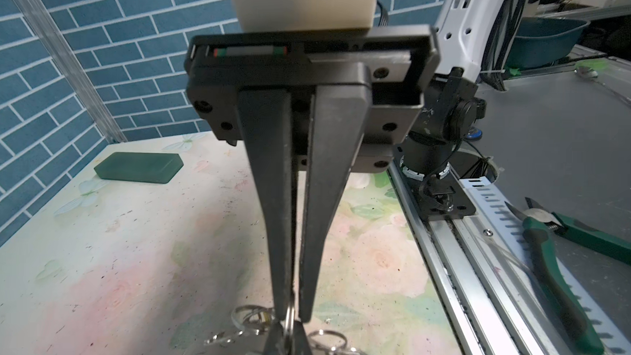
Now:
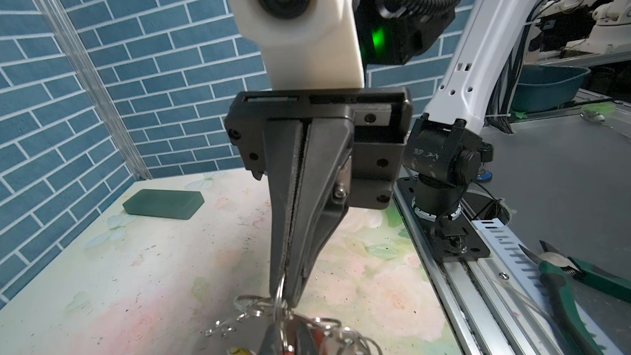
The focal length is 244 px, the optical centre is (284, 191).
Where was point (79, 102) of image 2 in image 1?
[32, 52]
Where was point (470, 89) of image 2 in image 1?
[468, 30]
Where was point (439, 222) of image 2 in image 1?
[426, 181]
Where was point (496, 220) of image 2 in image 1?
[483, 178]
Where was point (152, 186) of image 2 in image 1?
[127, 149]
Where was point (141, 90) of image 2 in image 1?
[105, 38]
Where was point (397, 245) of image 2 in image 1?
[383, 205]
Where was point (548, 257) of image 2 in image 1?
[532, 213]
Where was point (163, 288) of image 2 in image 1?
[141, 253]
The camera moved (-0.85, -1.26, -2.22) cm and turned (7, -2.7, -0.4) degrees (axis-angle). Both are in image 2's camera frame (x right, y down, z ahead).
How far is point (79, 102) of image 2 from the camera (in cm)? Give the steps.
Same point in image 1: (32, 52)
Lens distortion: small, but non-square pixels can throw off triangulation
Estimated depth ≈ 62.2 cm
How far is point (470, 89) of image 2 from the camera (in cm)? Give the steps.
Same point in image 1: (468, 30)
Lens distortion: small, but non-square pixels can throw off triangulation
Estimated depth ≈ 29.6 cm
